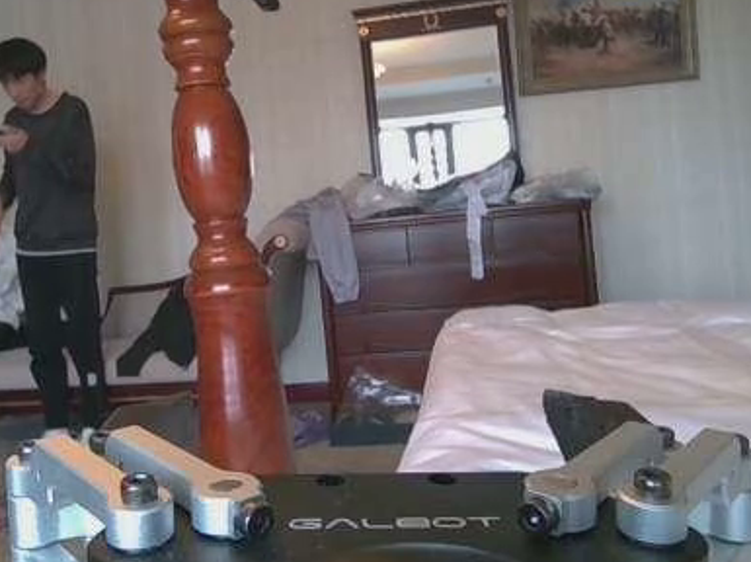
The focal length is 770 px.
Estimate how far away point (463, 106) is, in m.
3.694
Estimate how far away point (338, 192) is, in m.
3.452
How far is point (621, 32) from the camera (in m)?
3.589
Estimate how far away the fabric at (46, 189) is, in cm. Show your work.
True span ~ 55.2 cm
Edges: (45, 112), (48, 253)
Span in pixels = sqrt((48 - 45)**2 + (253 - 112)**2) = 141 px
Depth = focal length * true span / span in pixels = 770 * 55.2 / 141 = 301.4 cm
